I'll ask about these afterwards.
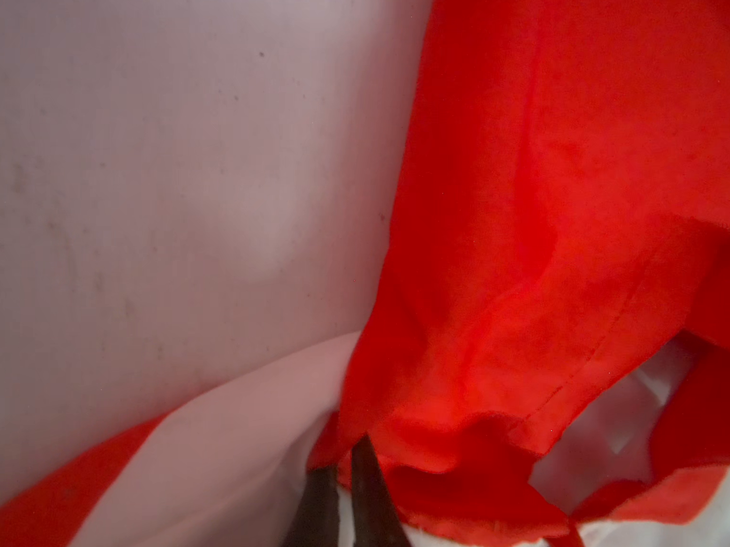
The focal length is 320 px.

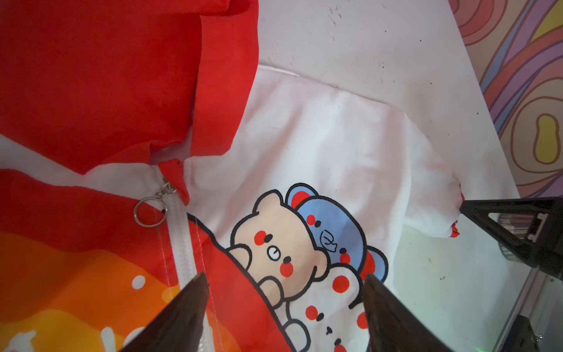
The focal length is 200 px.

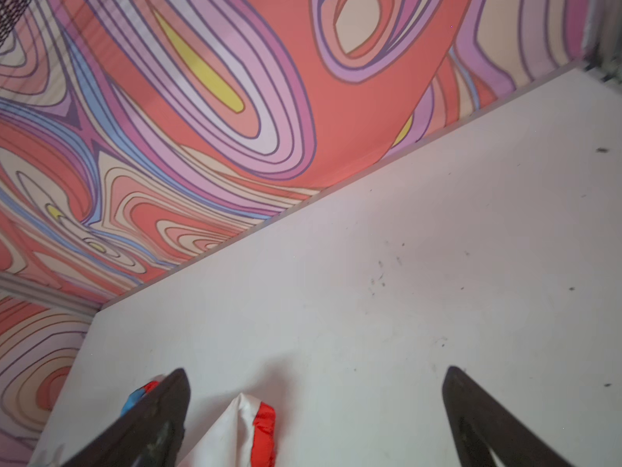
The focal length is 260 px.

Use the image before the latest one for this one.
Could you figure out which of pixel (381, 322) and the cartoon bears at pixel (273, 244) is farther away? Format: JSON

{"value": "cartoon bears at pixel (273, 244)"}

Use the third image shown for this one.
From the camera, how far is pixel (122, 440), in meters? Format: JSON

{"value_m": 0.067}

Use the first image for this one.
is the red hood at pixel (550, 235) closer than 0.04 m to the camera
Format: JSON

{"value": false}

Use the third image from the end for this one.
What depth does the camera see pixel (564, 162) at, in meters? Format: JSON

{"value_m": 0.098}

